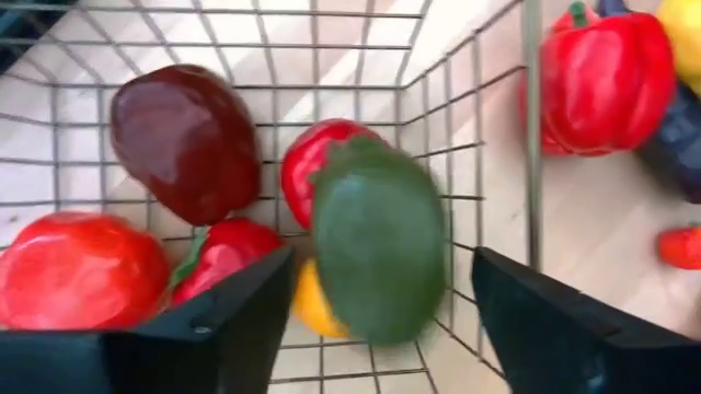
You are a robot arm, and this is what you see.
Is the surface at 87,123 more than 90 mm from where the picture was taken?

yes

What's the camera depth reading for the surface at 676,90? Tell me briefly.

About 232 mm from the camera.

How far away does the surface at 135,39 sit from the point where this was shot? Tell me briefly.

About 231 mm.

Which one is closer up, the surface at 617,240 or the surface at 253,162? Tell me briefly.

The surface at 253,162, it seems.

Between the surface at 489,43 and the surface at 638,30, which is further from where the shot was taken? Answer in a sentence.

I think the surface at 489,43.

